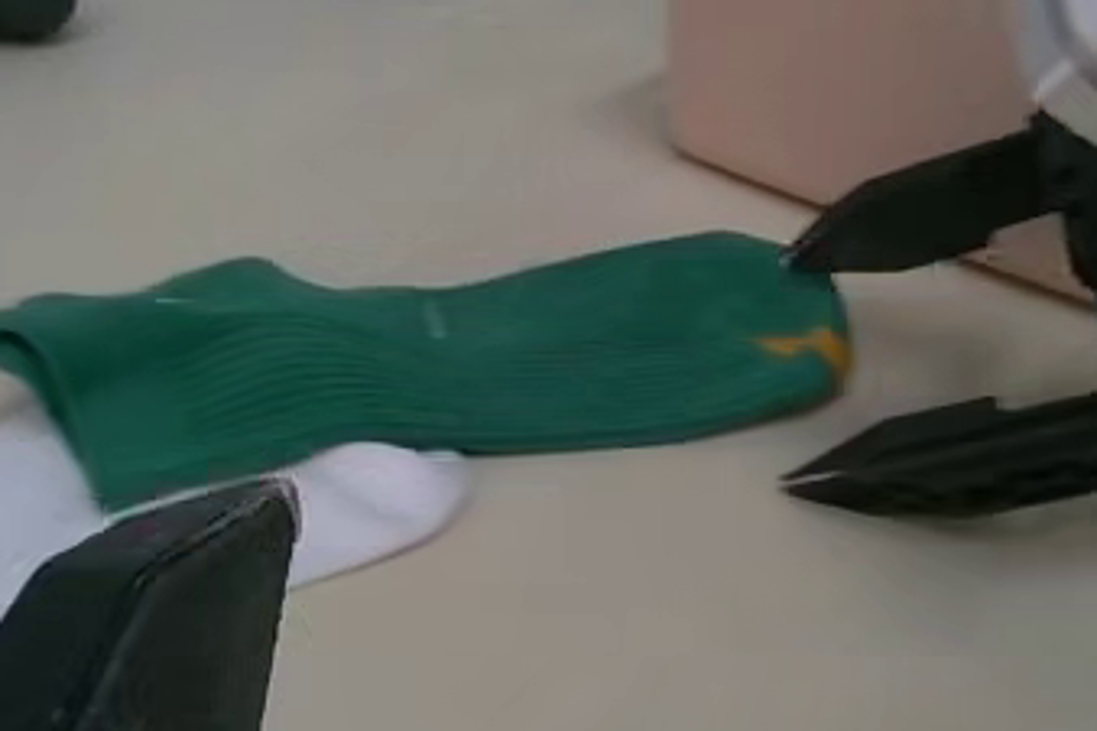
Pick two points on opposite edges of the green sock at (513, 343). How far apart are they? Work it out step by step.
Physical size ≈ 19.2 cm
Edge pixels: (44, 400), (840, 305)
Size in the image = √((840 - 44)² + (400 - 305)²) = 802 px
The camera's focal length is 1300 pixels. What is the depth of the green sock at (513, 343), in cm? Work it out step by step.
Distance from the camera = focal length × physical size / size in the image = 1300 × 19.2 / 802 = 31.1 cm
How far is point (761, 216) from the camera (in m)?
0.424
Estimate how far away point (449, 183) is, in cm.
43.0
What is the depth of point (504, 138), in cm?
46.9
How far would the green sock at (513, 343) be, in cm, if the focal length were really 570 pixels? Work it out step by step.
Distance from the camera = focal length × physical size / size in the image = 570 × 19.2 / 802 = 13.6 cm
